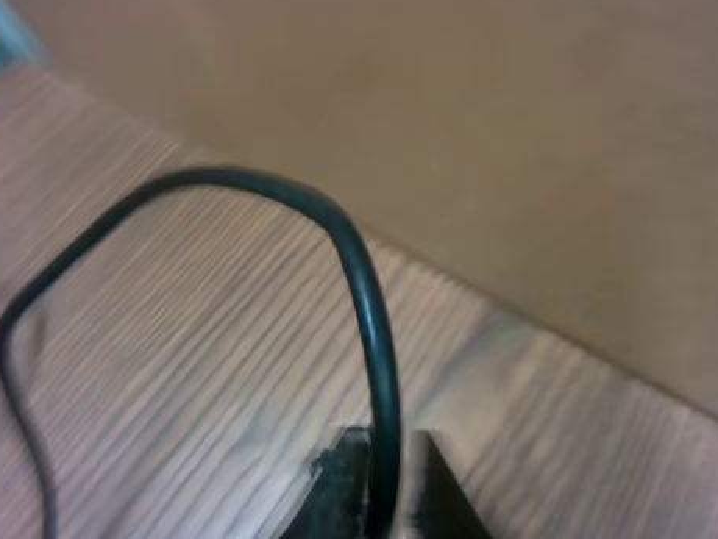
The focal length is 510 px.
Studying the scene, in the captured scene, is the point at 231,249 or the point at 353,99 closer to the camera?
the point at 353,99

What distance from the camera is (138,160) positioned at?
0.322 m

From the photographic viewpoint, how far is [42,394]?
0.861ft

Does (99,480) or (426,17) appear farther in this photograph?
(99,480)

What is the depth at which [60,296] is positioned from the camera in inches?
11.29

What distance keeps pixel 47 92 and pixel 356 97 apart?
28.5cm

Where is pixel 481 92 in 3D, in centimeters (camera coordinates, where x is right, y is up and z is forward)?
(3.5, 5.0, 14.1)

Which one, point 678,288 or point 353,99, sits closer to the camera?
point 678,288

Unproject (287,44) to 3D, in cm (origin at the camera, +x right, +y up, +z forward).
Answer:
(-2.4, 7.8, 17.8)

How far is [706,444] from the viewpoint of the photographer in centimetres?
20.6

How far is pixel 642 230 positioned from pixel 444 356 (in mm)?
117

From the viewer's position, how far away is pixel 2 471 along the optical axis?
0.248m

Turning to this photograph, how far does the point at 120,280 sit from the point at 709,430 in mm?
299

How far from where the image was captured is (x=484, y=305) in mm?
249

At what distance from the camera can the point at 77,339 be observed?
27.3 centimetres

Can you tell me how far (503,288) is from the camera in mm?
231

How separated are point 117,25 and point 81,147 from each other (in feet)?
0.365

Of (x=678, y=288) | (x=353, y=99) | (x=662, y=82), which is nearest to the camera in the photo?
(x=662, y=82)

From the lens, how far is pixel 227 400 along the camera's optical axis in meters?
0.247

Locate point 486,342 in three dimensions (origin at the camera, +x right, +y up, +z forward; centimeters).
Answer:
(6.2, -3.5, 24.0)

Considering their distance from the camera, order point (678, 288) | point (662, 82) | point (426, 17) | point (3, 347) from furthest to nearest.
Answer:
point (3, 347)
point (678, 288)
point (426, 17)
point (662, 82)

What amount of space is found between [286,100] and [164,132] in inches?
6.00
